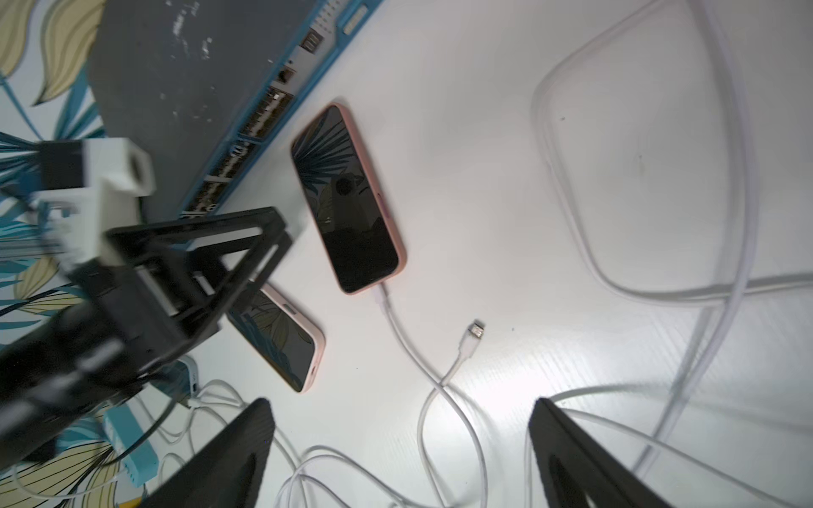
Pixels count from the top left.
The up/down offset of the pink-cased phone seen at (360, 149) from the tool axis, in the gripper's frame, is 0.050m up.
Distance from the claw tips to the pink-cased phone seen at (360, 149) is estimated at 0.203m.
